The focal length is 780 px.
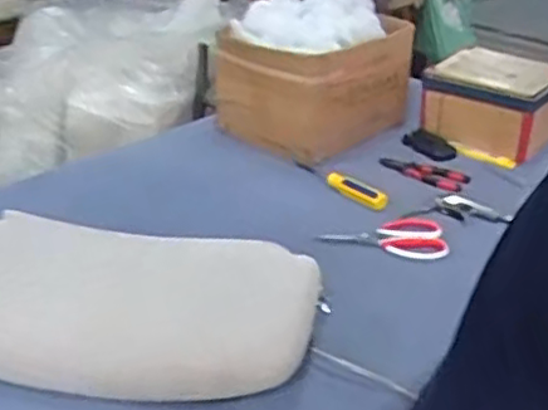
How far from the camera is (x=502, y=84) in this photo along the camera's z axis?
1.371 m

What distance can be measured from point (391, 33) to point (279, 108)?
0.242 meters

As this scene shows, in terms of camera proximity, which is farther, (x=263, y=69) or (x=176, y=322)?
(x=263, y=69)

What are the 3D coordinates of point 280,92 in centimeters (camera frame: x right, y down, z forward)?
(1.1, -18.3, 126.3)

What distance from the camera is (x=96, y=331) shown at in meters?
0.861

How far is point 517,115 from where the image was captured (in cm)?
129.2

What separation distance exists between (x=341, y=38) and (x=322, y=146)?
0.186 meters

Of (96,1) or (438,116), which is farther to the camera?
(96,1)

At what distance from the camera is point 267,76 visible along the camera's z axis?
1.247m

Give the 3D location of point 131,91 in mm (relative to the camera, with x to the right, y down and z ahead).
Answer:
(-430, -344, 2366)

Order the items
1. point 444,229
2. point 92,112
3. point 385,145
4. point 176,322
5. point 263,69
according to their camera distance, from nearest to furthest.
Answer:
point 176,322 < point 444,229 < point 263,69 < point 385,145 < point 92,112

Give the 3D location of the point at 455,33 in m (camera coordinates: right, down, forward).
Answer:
(0.655, -0.619, 2.768)

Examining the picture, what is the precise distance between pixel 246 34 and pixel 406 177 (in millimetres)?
365

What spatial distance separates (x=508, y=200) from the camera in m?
1.195

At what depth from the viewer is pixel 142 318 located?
87.0 centimetres

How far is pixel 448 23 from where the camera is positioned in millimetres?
2714

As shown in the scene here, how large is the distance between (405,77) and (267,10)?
278 mm

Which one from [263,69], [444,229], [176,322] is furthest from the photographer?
[263,69]

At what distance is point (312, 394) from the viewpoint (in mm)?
814

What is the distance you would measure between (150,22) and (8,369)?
6.331 ft

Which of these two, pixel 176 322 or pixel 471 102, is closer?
pixel 176 322

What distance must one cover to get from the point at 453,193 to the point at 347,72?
264 millimetres

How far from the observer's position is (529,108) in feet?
4.237
